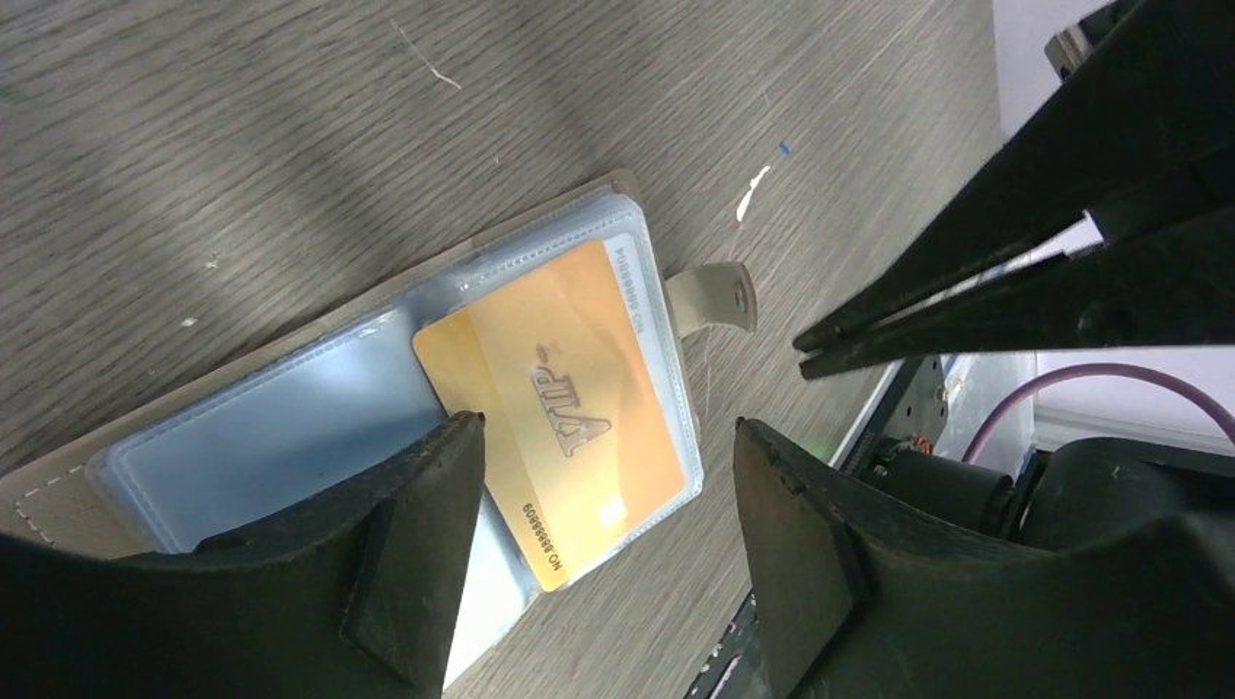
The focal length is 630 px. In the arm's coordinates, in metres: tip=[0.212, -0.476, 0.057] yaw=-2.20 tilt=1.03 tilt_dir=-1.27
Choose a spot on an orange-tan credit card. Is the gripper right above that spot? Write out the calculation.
Orange-tan credit card: pixel (529, 357)
Going straight down, the gripper lands at: (560, 417)
Offset right in the picture ≈ -0.009 m
Offset up in the picture ≈ 0.016 m
Picture right, in the arm's axes = (cos(yaw), sin(yaw)) = (cos(-2.20), sin(-2.20)) = (-0.589, -0.808)
Picture up, in the arm's axes = (-sin(yaw), cos(yaw)) = (0.808, -0.589)
Move = offset right × picture right + offset up × picture up = -0.009 × (-0.589, -0.808) + 0.016 × (0.808, -0.589) = (0.018, -0.002) m
Target = tip + move = (0.212, -0.476) + (0.018, -0.002) = (0.230, -0.478) m
Length of the move = √(0.018² + (-0.002)²) = 0.018 m
Lined up (within 0.02 m)? 0.018 < 0.02, so yes
